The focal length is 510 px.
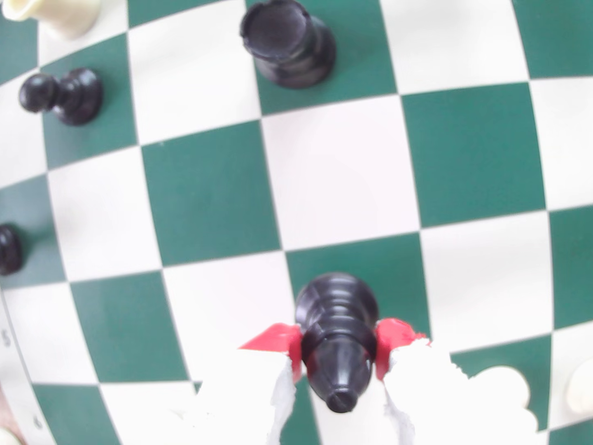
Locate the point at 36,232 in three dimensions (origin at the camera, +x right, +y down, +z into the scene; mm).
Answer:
(-89, 3, 152)

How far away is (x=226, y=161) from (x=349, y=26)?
0.165 ft

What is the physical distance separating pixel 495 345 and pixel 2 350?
181 millimetres

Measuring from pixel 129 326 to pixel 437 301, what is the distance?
0.094 metres

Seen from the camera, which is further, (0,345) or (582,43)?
(0,345)

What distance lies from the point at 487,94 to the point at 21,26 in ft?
0.520

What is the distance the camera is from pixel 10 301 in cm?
15.8

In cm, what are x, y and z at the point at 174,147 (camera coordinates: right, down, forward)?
(-3.5, -2.1, 14.1)

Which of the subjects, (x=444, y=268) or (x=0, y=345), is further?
(x=0, y=345)

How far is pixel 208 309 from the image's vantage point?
146 mm

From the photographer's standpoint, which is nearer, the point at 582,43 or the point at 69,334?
the point at 582,43

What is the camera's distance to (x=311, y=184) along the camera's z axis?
0.448ft

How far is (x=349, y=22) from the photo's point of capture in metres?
0.129

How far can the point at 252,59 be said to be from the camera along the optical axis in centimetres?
13.4

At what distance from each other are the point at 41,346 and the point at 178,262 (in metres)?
0.070

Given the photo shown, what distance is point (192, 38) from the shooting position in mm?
135

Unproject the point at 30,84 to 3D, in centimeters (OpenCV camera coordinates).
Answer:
(-7.2, -3.7, 11.3)

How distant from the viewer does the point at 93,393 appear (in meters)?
0.158

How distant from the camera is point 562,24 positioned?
0.119 m

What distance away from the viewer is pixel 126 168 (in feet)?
0.471

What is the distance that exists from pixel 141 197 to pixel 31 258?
5.2cm
